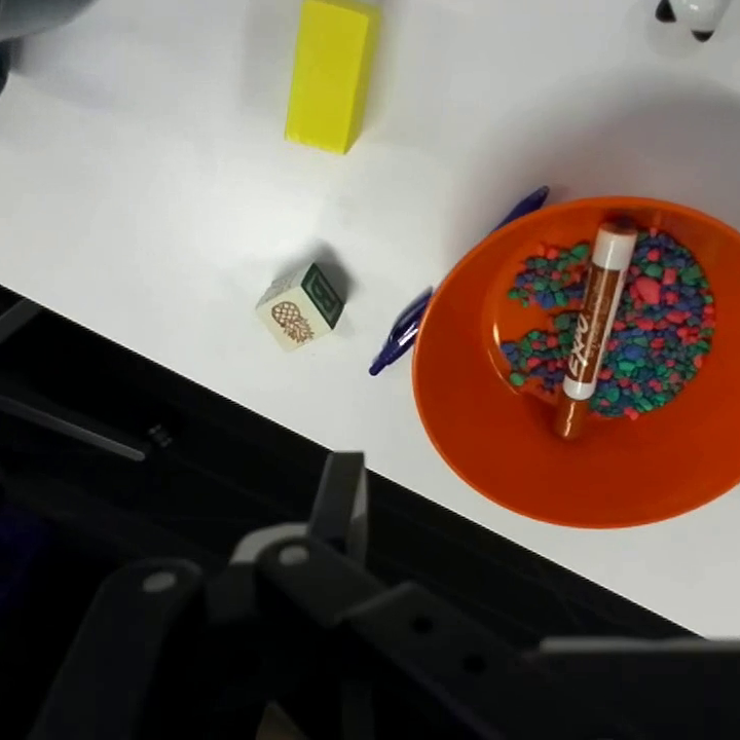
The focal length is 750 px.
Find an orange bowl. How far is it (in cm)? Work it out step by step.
Pixel: (651, 466)
Edge pixels: (609, 198), (609, 526)
Span in the image = 526 - 198 = 328 px
Physical span: about 16.5 cm
Distance = focal length * physical span / span in the image = 750 * 16.5 / 328 = 37.7 cm
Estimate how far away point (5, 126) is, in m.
0.377
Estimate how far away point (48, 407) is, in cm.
127.3
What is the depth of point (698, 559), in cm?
48.0
